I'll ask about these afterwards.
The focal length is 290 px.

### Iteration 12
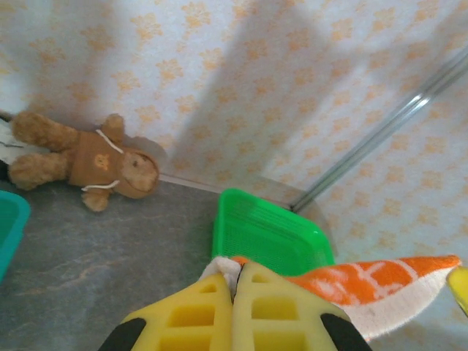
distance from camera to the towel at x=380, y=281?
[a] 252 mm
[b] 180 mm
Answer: b
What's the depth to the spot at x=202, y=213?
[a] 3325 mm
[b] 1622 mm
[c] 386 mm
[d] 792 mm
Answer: d
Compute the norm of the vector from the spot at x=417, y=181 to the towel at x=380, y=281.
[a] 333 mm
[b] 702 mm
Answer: b
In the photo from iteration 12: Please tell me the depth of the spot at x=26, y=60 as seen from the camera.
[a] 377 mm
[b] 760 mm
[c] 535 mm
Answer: c

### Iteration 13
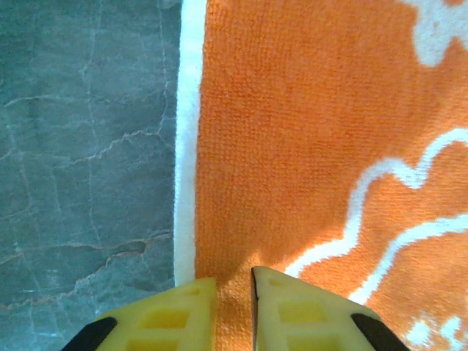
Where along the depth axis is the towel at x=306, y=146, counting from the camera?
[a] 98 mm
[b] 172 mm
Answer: a
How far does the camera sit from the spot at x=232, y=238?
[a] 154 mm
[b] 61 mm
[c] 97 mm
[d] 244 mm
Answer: c
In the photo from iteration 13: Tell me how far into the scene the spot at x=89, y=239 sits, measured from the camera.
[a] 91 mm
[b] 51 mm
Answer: a
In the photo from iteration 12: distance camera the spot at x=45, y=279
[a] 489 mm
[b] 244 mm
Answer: a
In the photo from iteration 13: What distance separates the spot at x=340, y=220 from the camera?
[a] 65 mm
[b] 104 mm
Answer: b
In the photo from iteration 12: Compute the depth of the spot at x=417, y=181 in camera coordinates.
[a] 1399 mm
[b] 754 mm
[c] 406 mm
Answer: b
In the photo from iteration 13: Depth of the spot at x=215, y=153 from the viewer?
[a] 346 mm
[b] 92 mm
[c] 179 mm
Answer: b
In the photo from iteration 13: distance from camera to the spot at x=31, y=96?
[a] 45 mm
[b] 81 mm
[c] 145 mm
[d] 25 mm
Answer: b
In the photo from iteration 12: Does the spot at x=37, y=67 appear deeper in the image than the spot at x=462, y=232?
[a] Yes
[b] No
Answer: b
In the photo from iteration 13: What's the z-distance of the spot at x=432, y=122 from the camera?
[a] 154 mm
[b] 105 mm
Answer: b
